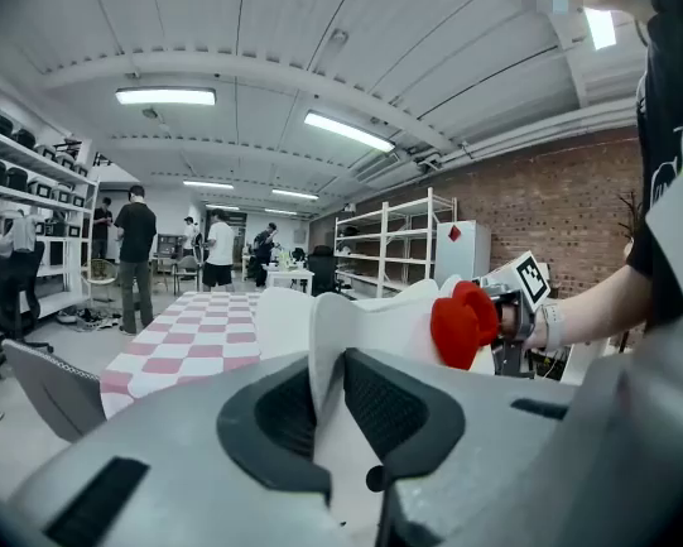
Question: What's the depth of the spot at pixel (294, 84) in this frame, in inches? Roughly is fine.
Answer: 54 inches

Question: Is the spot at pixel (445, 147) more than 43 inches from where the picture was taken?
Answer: yep

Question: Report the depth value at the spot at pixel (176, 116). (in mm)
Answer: 1731 millimeters

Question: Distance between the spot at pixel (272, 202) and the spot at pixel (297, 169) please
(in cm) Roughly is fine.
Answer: 172 centimeters

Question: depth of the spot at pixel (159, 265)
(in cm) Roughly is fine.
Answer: 439 centimeters

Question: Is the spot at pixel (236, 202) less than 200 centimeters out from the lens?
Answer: nope

